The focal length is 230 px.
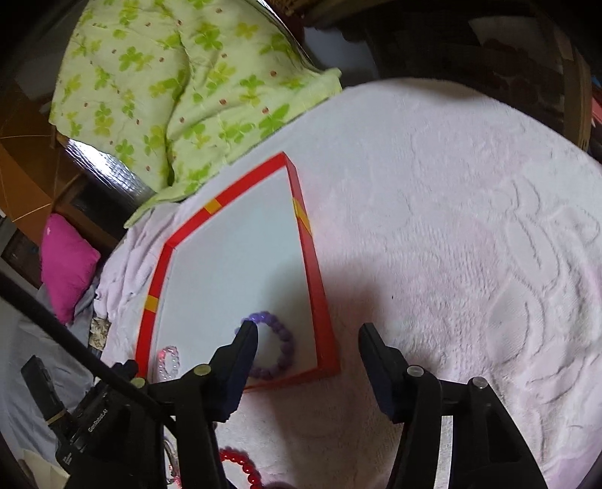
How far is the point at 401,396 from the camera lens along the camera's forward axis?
6.6 centimetres

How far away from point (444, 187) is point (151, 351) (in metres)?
0.40

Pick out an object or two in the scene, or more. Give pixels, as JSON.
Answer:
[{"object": "purple bracelet", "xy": [286, 340]}]

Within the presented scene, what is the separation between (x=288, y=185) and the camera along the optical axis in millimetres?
270

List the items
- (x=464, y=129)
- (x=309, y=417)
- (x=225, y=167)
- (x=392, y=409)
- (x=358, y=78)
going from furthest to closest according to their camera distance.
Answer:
(x=358, y=78) → (x=225, y=167) → (x=464, y=129) → (x=309, y=417) → (x=392, y=409)

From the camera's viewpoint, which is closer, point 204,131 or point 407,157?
point 407,157

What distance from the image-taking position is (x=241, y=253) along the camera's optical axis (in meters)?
0.25

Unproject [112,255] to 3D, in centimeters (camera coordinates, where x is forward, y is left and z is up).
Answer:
(58.1, 65.3, 3.4)

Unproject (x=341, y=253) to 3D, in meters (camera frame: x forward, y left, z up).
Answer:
(0.188, -0.030, 0.009)

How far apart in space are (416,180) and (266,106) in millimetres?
533

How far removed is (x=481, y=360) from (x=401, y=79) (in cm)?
49.5

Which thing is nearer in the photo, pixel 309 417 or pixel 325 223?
pixel 309 417

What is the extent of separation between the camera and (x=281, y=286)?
0.640 ft

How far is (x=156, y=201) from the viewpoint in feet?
1.82

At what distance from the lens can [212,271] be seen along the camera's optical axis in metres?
0.26

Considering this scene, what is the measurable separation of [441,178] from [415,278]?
0.331 ft

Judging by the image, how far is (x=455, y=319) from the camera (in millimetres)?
118

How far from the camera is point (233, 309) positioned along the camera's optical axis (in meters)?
0.21
